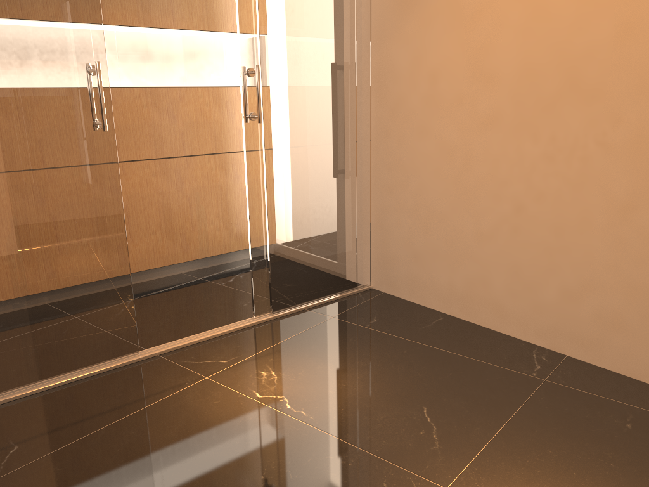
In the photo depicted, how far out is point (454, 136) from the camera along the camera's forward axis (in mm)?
3296

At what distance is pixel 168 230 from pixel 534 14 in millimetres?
2919

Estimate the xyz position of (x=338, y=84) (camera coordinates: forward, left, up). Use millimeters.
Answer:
(3555, -86, 1004)

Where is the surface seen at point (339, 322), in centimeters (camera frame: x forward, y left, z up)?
(348, -9, -49)

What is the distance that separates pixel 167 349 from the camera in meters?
3.11

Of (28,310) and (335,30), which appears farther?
(335,30)

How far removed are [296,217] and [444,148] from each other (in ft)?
3.27

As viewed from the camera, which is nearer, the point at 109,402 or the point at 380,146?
the point at 109,402

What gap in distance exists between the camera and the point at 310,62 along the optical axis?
339 centimetres

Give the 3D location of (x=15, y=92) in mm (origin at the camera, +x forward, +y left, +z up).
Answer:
(2460, 1352, 659)

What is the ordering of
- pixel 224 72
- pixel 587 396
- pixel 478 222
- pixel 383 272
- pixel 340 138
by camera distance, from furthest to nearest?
pixel 224 72 → pixel 383 272 → pixel 340 138 → pixel 478 222 → pixel 587 396

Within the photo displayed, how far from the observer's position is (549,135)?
285 centimetres

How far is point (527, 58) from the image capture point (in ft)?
9.40

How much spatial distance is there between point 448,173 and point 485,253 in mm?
525

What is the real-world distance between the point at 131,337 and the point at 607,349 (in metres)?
2.46

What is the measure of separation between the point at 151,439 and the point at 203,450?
25cm

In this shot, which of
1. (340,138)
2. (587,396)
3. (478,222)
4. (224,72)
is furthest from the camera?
(224,72)

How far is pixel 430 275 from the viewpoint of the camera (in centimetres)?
364

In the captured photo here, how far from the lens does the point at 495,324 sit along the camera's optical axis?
3309mm

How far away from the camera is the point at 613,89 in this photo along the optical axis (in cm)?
257

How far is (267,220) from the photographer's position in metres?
3.40

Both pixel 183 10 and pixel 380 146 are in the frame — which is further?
pixel 183 10

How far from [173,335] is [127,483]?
133 centimetres
